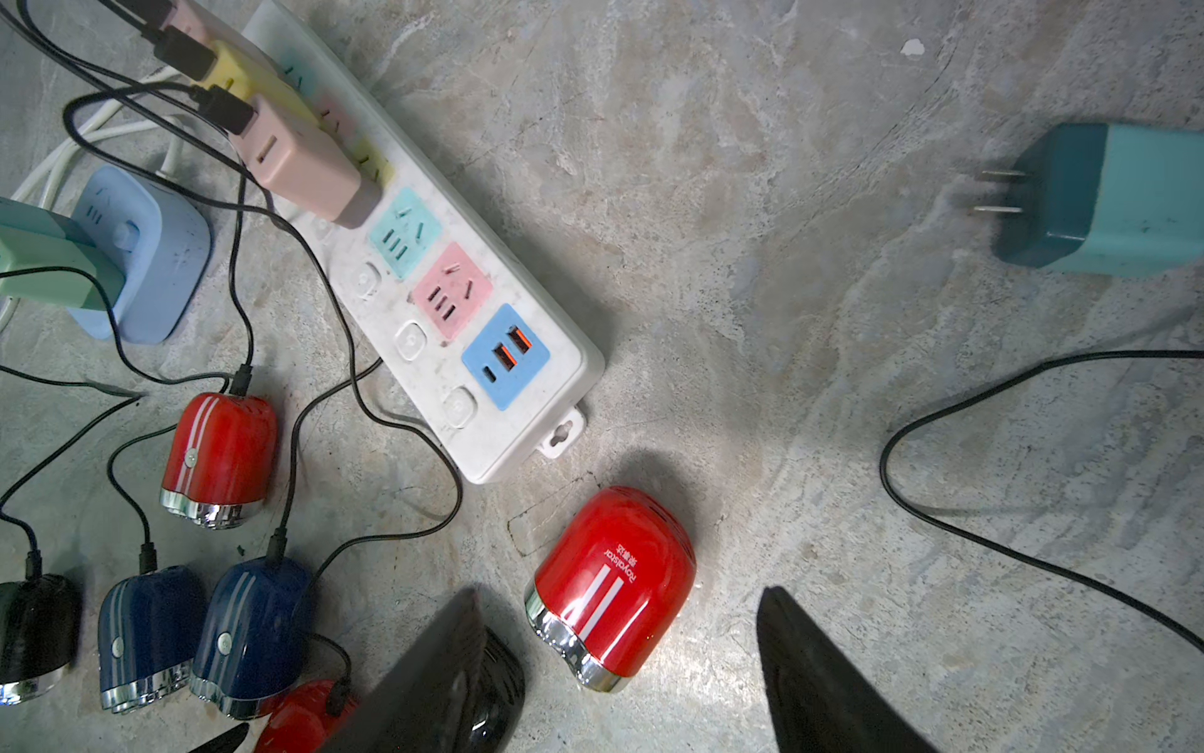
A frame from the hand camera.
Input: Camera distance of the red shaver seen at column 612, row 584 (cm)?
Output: 16.9 cm
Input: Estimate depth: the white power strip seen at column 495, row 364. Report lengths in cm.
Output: 19.1 cm
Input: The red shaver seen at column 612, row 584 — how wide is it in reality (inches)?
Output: 2.1 in
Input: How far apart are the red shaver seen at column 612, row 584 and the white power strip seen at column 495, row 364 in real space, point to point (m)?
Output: 0.100 m
